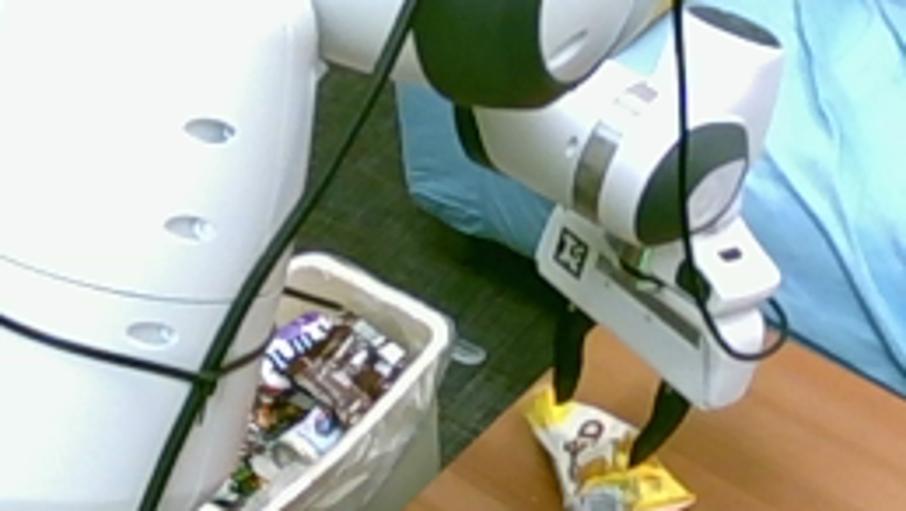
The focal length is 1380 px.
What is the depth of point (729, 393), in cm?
95.5
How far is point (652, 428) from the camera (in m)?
1.017
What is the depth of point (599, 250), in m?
1.010
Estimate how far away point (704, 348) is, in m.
0.947
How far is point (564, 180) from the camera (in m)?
0.841
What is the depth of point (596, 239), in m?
1.007
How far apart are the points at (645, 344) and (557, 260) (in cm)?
10.4
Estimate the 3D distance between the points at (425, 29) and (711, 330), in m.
0.519
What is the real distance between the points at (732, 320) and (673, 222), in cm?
12.6
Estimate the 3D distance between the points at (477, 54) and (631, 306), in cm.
56.5
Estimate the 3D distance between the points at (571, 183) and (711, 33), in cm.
13.0
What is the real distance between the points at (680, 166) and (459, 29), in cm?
39.1
